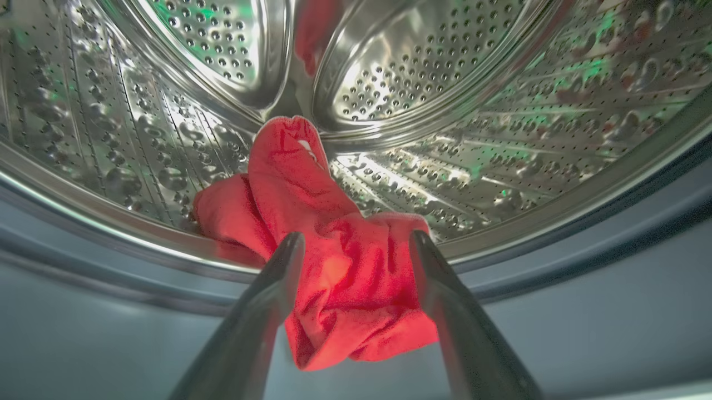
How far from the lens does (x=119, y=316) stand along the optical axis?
140 mm

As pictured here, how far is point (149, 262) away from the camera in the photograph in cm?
16.3

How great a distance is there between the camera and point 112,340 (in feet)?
0.43

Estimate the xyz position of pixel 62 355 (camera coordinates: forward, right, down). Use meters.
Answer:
(0.115, -0.136, 0.076)

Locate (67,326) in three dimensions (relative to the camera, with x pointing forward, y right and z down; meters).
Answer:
(0.122, -0.141, 0.066)

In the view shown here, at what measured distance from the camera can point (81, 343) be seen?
0.12m

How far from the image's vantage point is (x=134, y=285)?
0.15 meters

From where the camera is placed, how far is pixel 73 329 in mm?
124

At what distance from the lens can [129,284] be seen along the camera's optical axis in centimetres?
15.1

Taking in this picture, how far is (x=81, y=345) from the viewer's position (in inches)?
4.81

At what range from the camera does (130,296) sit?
0.485 ft
